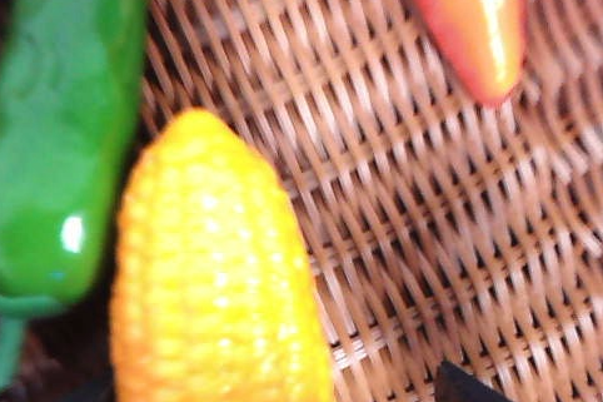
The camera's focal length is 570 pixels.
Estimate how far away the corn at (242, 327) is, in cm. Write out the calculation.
Actual size: about 4.1 cm
Endpoints: (112, 334), (320, 323)
Apparent size = sqrt((320 - 112)^2 + (334 - 323)^2) = 208 px
Depth = focal length * actual size / apparent size = 570 * 4.1 / 208 = 11.2 cm
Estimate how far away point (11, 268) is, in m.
0.12
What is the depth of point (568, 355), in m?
0.15
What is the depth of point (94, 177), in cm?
12.0
